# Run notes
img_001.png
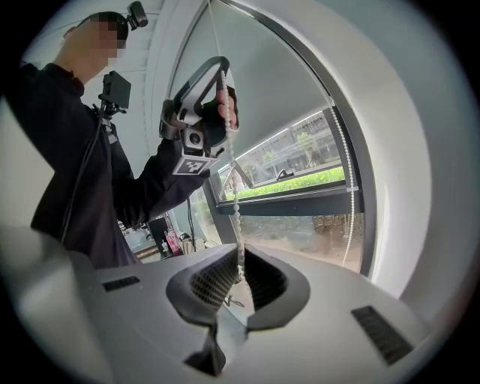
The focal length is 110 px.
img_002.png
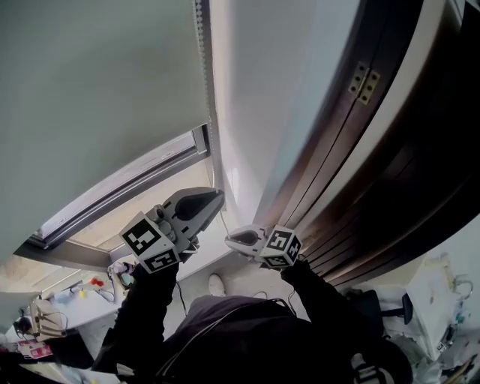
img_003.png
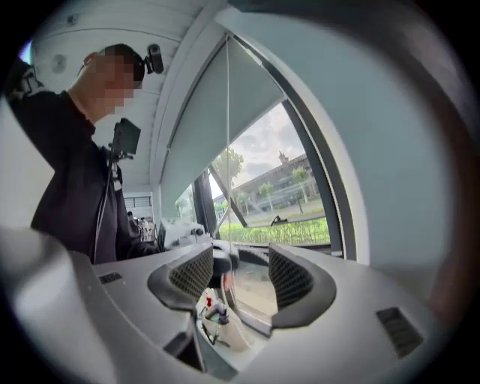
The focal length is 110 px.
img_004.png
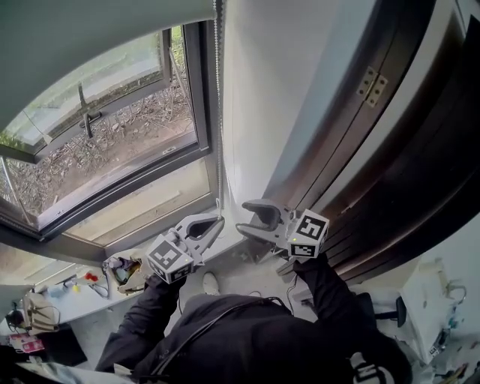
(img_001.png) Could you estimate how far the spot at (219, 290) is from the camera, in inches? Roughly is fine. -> ~3 inches
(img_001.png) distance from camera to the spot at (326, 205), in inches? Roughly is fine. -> ~12 inches
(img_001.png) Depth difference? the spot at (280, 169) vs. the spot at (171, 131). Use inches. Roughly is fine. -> ~24 inches
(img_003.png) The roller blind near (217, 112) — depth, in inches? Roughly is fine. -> ~25 inches
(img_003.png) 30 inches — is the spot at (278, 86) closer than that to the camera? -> yes
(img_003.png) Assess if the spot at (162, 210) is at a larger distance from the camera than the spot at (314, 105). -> yes
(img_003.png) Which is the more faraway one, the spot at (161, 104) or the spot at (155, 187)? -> the spot at (155, 187)
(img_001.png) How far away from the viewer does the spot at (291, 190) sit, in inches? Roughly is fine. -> ~16 inches
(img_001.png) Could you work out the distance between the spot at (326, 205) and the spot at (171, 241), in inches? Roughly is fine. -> ~82 inches
